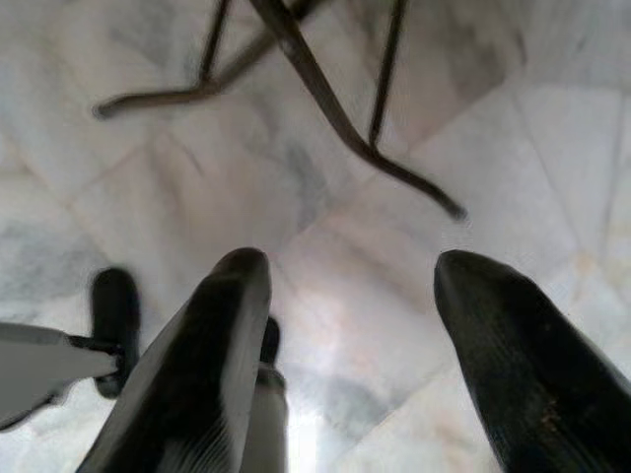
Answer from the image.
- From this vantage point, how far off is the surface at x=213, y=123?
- 66.3 centimeters
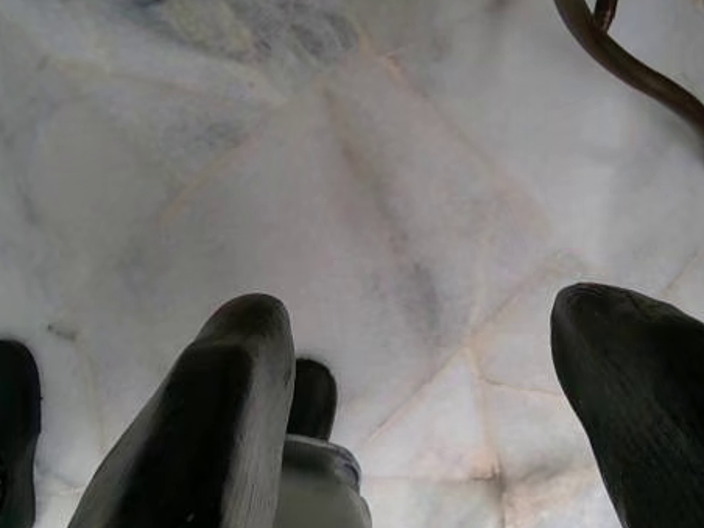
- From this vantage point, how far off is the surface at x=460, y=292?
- 64.2 centimeters
